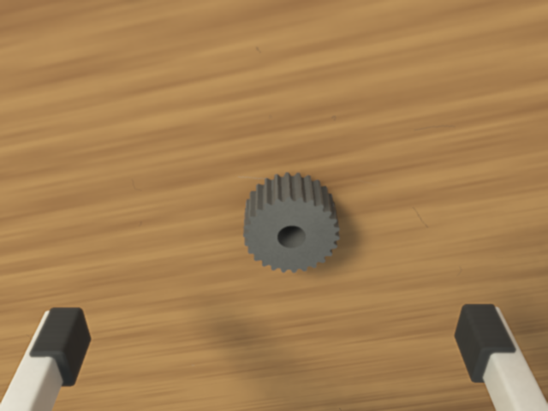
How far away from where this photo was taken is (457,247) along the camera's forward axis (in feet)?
0.59

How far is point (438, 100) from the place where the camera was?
0.15m

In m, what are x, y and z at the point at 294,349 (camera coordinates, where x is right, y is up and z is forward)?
(0.009, -0.059, 0.211)

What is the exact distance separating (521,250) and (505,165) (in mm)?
37

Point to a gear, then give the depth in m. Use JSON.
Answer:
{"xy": [288, 210], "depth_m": 0.154}

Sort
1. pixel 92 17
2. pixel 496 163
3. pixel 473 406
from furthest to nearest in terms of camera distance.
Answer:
1. pixel 473 406
2. pixel 496 163
3. pixel 92 17

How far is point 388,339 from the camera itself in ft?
0.68

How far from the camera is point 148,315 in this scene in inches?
7.83

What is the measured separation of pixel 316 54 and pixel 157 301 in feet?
0.36

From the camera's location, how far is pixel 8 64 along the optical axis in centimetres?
14.2

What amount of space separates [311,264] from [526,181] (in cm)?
7.3

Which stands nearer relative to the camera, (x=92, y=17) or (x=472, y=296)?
(x=92, y=17)

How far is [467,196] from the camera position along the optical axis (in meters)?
0.17

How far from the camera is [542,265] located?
7.33 inches

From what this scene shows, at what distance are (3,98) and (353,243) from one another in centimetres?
11.7

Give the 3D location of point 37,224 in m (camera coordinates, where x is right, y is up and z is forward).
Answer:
(-0.079, -0.006, 0.174)

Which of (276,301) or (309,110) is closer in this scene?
(309,110)

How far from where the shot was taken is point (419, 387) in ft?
0.74
